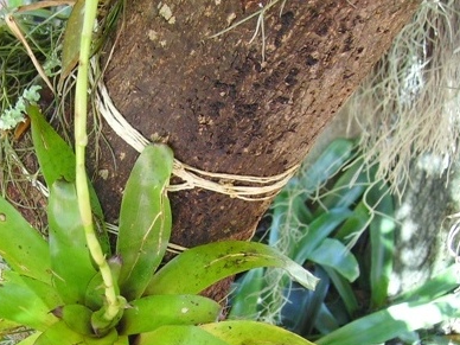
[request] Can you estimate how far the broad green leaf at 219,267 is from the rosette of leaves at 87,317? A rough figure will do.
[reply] Around 13 cm.
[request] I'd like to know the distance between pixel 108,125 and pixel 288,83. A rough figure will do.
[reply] Straight line: 18 cm.
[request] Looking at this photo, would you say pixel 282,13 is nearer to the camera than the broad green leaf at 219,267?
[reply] Yes
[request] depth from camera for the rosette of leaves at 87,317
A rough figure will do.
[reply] 99 cm, roughly.
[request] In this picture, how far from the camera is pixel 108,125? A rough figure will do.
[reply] Maybe 97 cm.
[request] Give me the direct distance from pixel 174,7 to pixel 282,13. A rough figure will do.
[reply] Around 10 cm.
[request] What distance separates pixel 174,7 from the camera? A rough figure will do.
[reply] 88 cm, roughly.
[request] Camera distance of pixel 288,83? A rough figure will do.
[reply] Approximately 88 cm.
